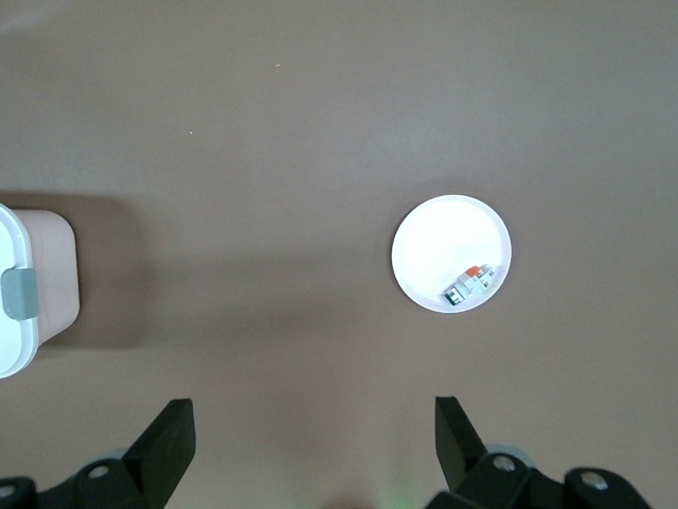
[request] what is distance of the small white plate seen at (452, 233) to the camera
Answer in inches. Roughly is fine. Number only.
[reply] 25
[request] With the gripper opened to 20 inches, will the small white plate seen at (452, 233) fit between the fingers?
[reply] yes
